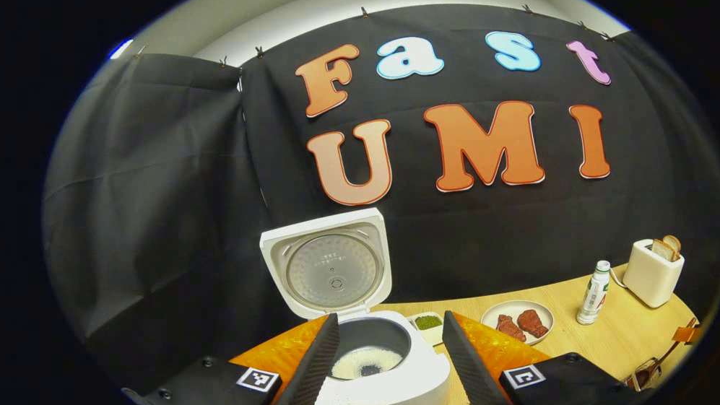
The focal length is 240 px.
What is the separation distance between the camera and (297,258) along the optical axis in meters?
0.422

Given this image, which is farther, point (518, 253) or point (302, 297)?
point (518, 253)

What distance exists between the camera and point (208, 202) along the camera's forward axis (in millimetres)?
701

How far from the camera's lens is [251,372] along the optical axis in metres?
0.060

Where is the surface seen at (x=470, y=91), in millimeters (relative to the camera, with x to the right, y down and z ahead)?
(322, -400, 576)

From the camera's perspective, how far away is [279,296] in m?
0.888

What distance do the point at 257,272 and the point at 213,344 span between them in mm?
385

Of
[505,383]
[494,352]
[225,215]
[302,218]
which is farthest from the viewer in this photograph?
[302,218]

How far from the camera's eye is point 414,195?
71.4 cm

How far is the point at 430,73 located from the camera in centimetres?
62.8

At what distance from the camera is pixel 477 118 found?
22.87 inches

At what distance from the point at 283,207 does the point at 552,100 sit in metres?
1.111

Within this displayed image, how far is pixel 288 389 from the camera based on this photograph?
0.057 meters

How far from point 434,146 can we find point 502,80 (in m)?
0.348

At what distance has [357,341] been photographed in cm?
44.8

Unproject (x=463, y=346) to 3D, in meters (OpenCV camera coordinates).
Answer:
(0.050, 0.082, 0.085)

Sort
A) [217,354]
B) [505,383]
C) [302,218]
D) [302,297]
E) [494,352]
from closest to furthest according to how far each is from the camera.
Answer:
[505,383]
[494,352]
[302,297]
[217,354]
[302,218]

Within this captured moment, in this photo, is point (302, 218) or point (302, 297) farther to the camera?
point (302, 218)

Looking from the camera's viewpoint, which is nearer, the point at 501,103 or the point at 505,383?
the point at 505,383

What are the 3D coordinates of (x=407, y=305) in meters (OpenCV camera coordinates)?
(0.152, 0.387, 0.680)

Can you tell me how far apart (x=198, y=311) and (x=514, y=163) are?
1110 mm

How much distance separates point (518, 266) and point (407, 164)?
20.80 inches

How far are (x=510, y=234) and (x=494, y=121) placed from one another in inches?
15.68
